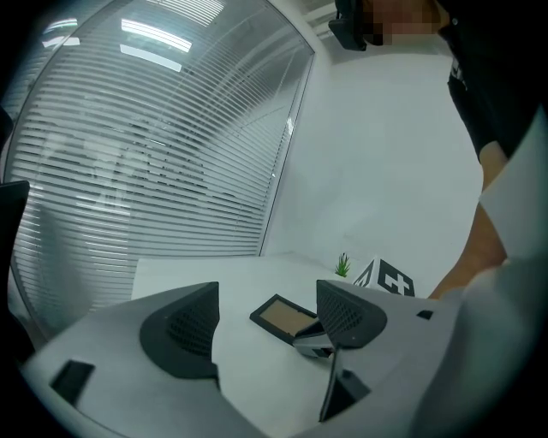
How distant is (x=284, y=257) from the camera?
2.304ft

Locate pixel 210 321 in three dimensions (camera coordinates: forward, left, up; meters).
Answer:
(0.068, 0.042, -0.069)

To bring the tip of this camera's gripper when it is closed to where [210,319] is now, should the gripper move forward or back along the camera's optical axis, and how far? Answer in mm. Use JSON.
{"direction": "back", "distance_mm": 41}

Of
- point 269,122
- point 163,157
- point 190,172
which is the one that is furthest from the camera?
point 269,122

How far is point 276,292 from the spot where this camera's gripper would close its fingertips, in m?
0.295

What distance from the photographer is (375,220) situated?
566 millimetres

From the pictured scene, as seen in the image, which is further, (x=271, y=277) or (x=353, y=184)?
(x=353, y=184)

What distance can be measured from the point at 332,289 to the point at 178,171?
1.518 ft

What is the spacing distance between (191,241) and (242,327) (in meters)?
0.331

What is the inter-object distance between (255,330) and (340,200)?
72.5 centimetres

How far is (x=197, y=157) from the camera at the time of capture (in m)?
0.363

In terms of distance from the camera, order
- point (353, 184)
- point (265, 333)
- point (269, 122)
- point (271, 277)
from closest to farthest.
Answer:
point (265, 333) < point (271, 277) < point (269, 122) < point (353, 184)

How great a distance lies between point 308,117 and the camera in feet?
2.350

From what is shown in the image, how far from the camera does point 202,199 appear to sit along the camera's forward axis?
0.409 metres

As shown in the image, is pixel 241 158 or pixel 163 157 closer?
pixel 163 157

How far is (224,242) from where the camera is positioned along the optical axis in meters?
0.502

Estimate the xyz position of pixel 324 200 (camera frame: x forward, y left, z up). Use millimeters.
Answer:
(753, -314, 114)

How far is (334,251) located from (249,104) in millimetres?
840

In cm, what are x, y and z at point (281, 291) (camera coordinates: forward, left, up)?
(36.8, -2.4, -22.3)

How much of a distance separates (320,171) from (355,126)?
0.392 m

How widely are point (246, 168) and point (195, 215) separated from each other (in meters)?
0.271

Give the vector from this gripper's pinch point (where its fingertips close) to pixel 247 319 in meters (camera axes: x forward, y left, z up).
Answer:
(0.117, 0.063, -0.156)

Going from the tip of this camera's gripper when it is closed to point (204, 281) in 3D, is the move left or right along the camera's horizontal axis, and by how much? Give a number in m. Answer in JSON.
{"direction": "left", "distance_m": 0.196}

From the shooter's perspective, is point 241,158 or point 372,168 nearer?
point 241,158

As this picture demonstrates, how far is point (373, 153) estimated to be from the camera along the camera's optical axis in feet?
1.898

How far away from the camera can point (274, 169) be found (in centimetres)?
62.7

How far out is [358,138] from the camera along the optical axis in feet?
2.080
